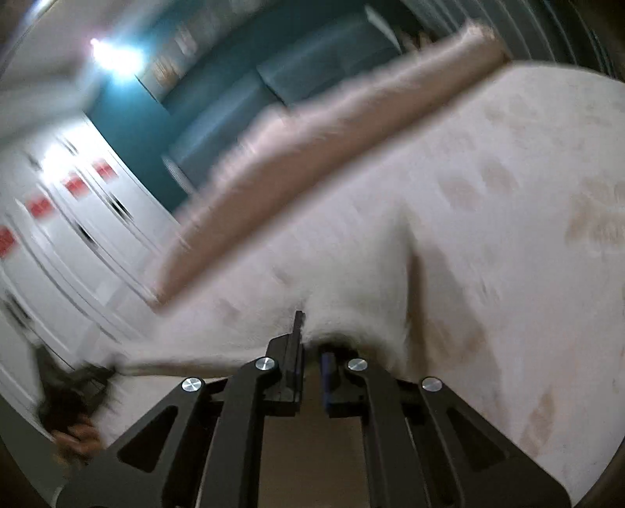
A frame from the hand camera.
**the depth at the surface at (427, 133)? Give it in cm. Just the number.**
39.7

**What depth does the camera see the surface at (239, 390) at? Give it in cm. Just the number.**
6.7

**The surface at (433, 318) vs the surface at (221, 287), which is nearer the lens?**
surface at (433, 318)

